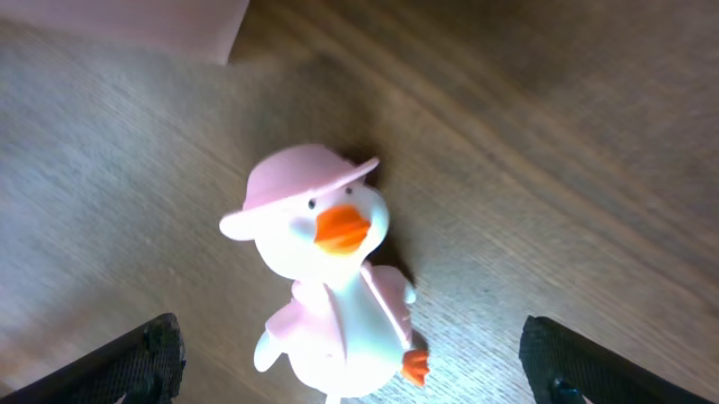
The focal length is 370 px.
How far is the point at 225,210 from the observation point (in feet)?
0.61

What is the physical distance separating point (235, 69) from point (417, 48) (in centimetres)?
8.3

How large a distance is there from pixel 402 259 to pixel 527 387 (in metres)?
0.09

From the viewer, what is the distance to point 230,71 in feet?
0.55

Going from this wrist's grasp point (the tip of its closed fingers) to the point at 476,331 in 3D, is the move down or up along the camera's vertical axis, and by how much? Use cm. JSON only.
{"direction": "down", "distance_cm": 2.9}

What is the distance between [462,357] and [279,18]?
182 mm

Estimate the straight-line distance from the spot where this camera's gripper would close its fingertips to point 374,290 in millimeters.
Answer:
49

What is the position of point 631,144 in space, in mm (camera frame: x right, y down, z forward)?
(111, -23, 145)

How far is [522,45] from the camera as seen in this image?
0.14 meters

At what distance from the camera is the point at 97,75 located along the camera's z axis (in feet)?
0.59

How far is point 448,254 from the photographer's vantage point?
17.0cm

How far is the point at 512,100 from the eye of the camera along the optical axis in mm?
149

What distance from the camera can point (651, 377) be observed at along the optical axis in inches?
2.46

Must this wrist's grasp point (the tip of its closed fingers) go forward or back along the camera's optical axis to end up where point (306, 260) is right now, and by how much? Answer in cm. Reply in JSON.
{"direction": "forward", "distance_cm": 3.4}

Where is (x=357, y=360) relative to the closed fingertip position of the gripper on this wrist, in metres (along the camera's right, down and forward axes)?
(0.001, 0.025, 0.042)

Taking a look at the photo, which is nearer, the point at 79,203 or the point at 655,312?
the point at 655,312

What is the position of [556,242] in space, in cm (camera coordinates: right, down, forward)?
(8.8, 1.9, 15.9)

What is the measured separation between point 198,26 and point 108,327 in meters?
0.18

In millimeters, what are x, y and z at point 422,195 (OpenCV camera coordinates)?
(30, -2, 165)

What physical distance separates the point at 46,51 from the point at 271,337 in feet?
0.60

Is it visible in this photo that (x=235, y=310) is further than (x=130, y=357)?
Yes

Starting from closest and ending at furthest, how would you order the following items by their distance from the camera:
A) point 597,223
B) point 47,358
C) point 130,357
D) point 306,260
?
1. point 130,357
2. point 306,260
3. point 597,223
4. point 47,358

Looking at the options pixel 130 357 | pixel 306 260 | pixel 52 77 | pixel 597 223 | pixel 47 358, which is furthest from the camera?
pixel 47 358

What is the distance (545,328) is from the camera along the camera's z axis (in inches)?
3.37

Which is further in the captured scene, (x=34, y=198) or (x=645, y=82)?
(x=34, y=198)

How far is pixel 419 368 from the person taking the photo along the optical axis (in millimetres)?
166

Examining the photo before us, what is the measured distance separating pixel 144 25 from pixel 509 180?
0.18m
